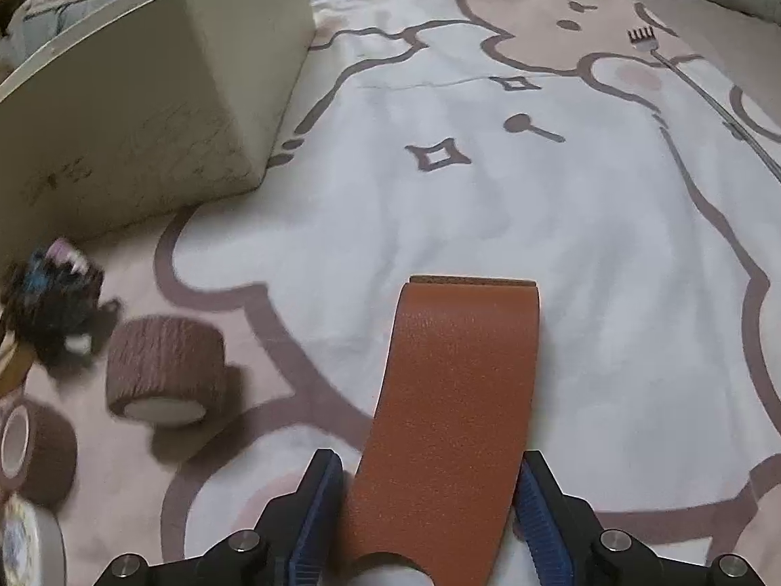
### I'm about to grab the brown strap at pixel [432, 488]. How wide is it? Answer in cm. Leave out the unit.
4.2

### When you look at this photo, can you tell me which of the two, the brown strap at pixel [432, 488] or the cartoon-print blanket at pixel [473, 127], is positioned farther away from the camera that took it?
cartoon-print blanket

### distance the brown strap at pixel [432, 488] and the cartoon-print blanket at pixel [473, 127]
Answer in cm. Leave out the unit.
18.7

